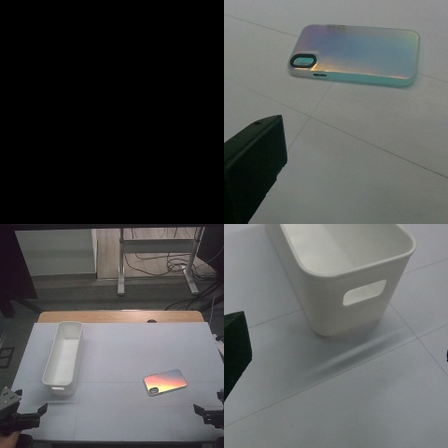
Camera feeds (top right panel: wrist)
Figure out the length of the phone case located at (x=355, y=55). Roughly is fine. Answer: 15 cm
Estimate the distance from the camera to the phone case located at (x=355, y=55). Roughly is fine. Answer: 23 cm
